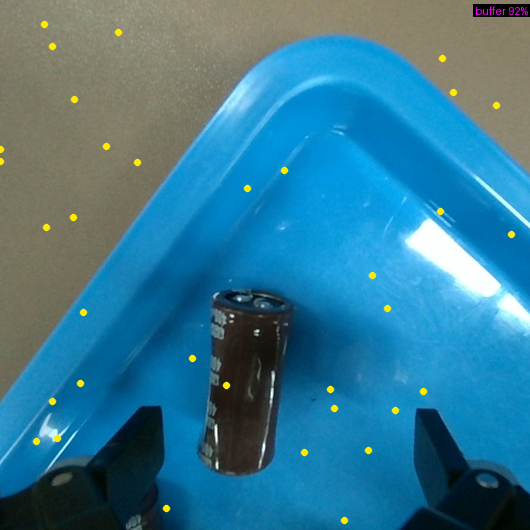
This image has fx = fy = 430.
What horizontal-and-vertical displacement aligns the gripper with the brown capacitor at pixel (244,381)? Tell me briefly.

Just 13 millimetres to the left and 27 millimetres up.

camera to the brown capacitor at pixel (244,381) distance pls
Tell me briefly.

Approximately 143 millimetres.

